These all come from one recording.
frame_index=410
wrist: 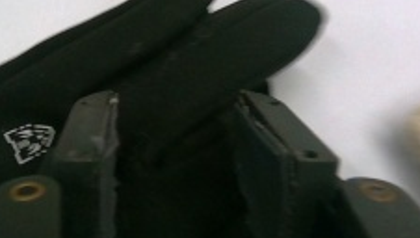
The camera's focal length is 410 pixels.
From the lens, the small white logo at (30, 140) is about 118 millimeters away.
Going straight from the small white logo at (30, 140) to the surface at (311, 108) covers 100 millimeters.
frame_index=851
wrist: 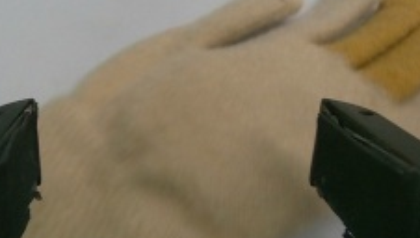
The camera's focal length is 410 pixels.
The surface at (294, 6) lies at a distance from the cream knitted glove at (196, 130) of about 92 millimeters.
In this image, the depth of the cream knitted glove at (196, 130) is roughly 105 millimeters.
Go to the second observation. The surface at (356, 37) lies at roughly 153 millimeters from the camera.
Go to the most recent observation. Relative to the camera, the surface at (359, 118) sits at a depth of 90 millimeters.
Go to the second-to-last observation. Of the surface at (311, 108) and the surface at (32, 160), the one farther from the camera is the surface at (311, 108).
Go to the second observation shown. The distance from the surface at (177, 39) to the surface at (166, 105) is 50 millimeters.
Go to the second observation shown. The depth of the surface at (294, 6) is 173 millimeters.
